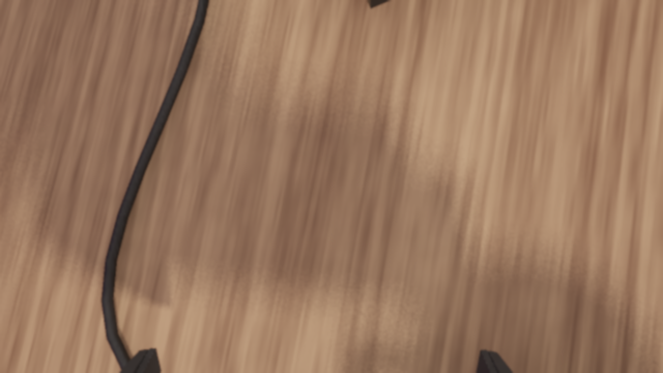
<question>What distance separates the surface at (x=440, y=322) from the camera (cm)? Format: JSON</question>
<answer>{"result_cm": 13.1}</answer>
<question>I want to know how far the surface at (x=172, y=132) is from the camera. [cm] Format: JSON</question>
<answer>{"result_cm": 14.9}</answer>
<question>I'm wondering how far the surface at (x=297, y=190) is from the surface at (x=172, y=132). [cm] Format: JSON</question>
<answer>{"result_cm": 5.2}</answer>
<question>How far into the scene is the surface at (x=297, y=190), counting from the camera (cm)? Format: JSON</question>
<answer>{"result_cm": 14.2}</answer>
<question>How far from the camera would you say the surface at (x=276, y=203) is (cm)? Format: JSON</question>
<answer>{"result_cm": 14.2}</answer>
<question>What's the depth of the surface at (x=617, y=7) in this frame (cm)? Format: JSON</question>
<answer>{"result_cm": 13.7}</answer>
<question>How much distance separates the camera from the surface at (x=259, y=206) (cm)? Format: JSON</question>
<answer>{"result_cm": 14.2}</answer>
